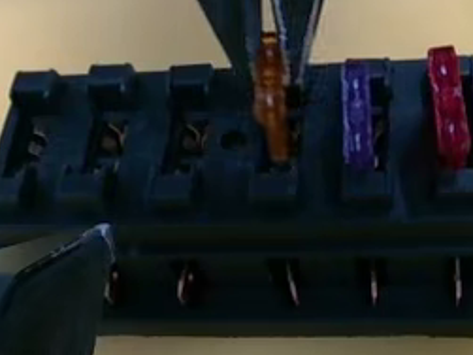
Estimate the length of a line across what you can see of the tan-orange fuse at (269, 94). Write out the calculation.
Real size ≈ 2.1 cm
Endpoints: (266, 32), (274, 160)
Size in the image = √((274 - 266)² + (160 - 32)²) = 128 px
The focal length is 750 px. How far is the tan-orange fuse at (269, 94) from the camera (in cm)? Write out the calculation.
Distance from the camera = focal length × real size / size in the image = 750 × 2.1 / 128 = 12.3 cm
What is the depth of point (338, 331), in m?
0.134
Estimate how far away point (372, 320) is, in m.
0.129
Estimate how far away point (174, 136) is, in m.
0.134
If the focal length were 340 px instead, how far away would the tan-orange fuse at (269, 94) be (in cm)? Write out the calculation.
Distance from the camera = focal length × real size / size in the image = 340 × 2.1 / 128 = 5.6 cm
